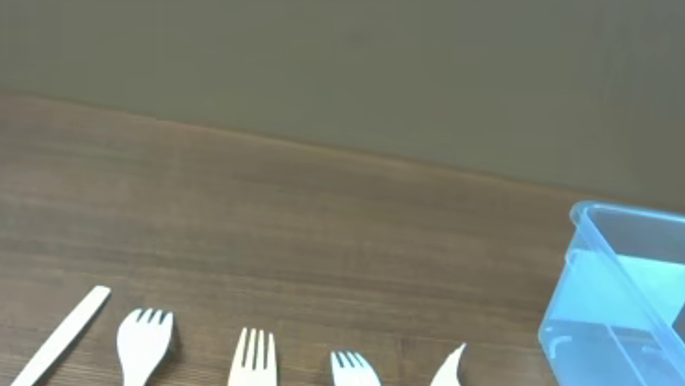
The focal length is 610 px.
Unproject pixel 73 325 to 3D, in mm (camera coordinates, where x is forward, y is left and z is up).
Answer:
(334, 152, -75)

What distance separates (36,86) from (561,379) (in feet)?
1.773

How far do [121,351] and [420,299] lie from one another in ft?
0.674

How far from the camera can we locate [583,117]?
61.4 cm

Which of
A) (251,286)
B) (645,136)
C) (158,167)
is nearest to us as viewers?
(251,286)

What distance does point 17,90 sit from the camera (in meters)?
0.596

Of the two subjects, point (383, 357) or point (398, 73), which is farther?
point (398, 73)

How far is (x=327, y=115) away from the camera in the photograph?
2.015ft

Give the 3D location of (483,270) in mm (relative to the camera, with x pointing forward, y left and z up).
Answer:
(478, -112, -61)

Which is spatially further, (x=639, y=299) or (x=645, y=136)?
(x=645, y=136)

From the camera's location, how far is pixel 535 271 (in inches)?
19.36

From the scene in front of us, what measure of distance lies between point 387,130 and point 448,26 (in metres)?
0.118

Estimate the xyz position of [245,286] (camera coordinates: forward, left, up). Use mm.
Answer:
(397, 64, -62)

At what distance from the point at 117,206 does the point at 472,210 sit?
31.1 cm

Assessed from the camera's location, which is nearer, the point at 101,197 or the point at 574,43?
the point at 101,197

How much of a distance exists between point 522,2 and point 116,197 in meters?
0.395

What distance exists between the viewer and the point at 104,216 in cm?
43.6

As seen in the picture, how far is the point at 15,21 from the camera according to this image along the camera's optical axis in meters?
0.565

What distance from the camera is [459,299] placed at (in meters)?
0.434

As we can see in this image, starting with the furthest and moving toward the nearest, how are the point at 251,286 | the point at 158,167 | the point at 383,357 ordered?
the point at 158,167
the point at 251,286
the point at 383,357

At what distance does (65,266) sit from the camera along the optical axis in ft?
1.238

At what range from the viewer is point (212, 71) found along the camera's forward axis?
0.591 m

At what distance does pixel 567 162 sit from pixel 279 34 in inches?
12.81
